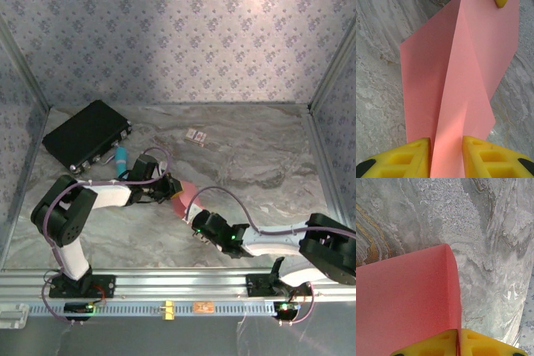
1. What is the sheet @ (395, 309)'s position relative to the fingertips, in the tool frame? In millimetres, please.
Left 41 mm, up 5 mm, forward 18 mm
